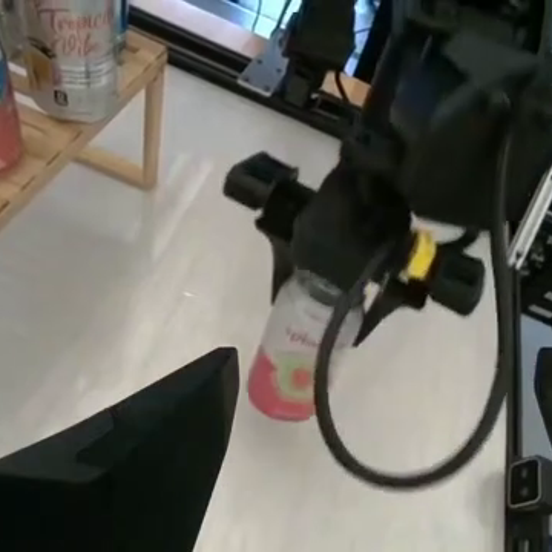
**How far should you strafe to line up with the can at (69, 25), in cm? No need to be exact.**
Left: 18 cm.

**For pointing straight at the can at (69, 25), is the needed shift up or down in the camera frame?**
Up.

**Range to the can at (69, 25), in cm? No need to be exact.**
30 cm.

